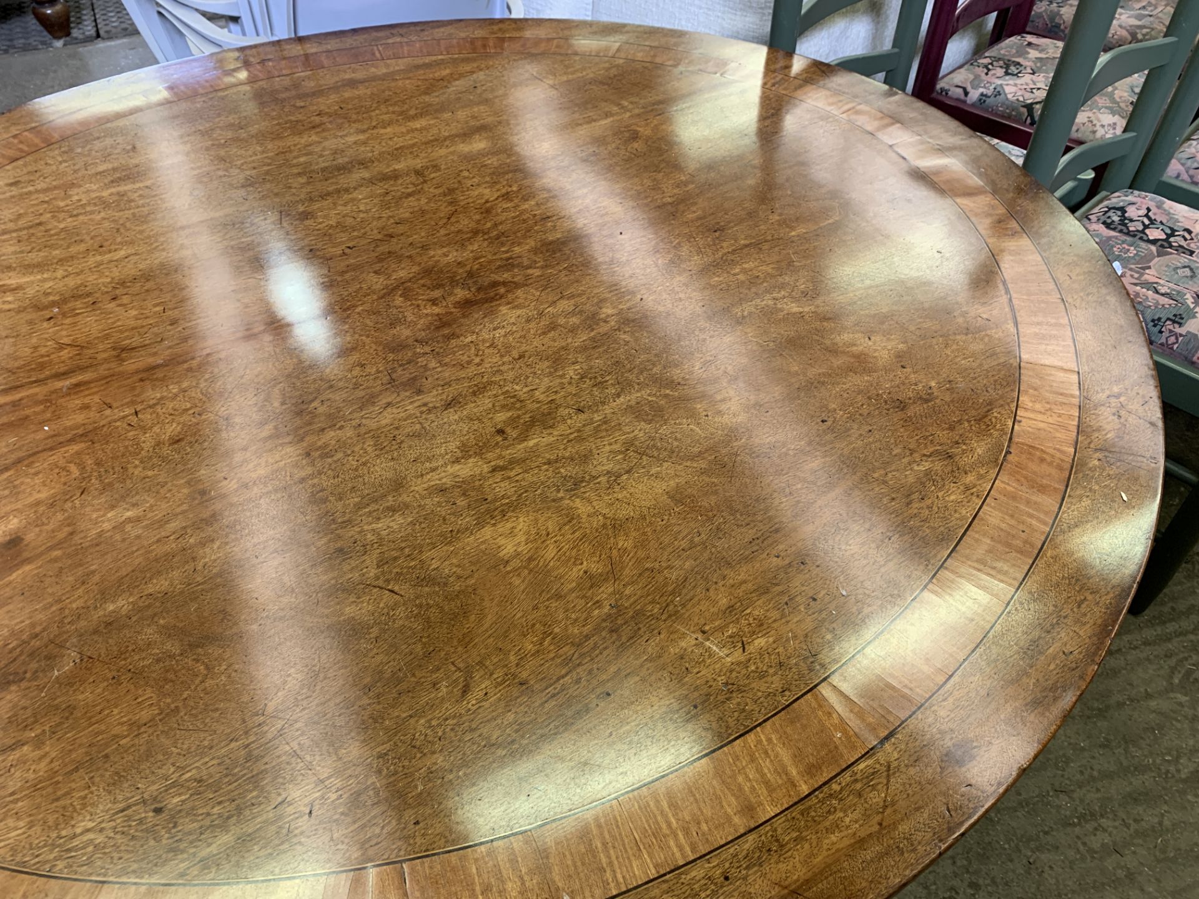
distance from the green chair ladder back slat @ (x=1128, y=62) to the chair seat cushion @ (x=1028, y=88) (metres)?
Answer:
Around 0.74 m.
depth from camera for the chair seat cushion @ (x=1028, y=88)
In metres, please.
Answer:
Around 2.58 m.
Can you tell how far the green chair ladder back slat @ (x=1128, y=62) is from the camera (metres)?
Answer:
Around 1.87 m.
